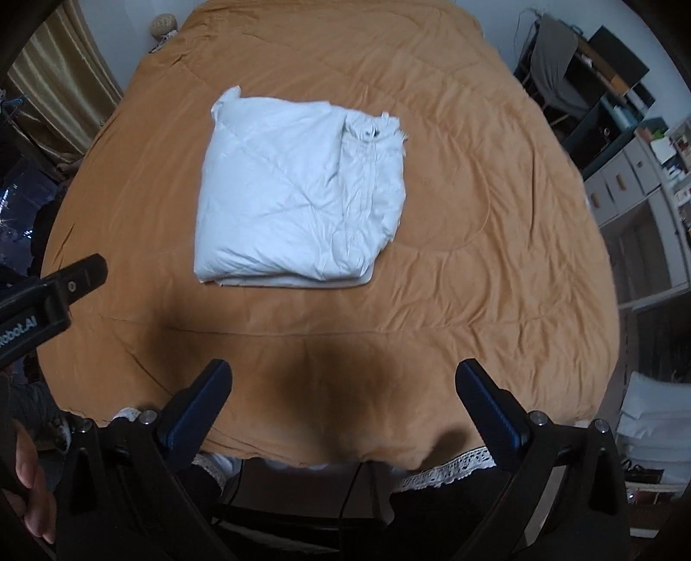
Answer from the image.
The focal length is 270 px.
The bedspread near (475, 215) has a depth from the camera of 431 millimeters.
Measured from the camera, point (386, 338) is 380 millimeters away.
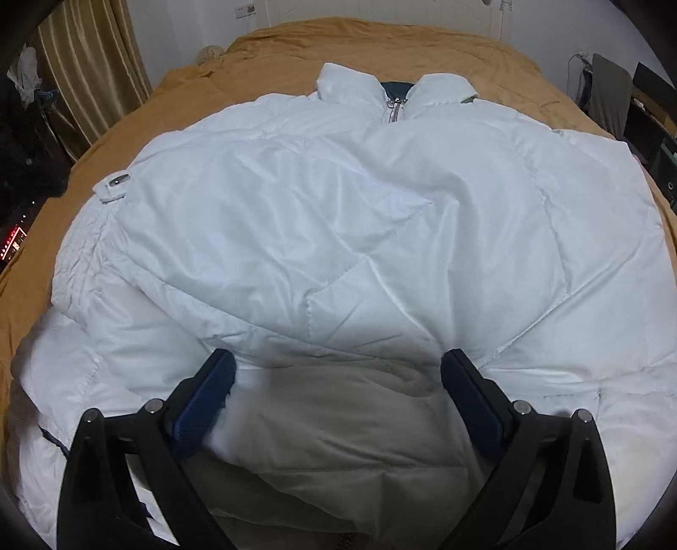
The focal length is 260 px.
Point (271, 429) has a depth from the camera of 91 millimeters.
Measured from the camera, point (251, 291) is 115 millimeters away.
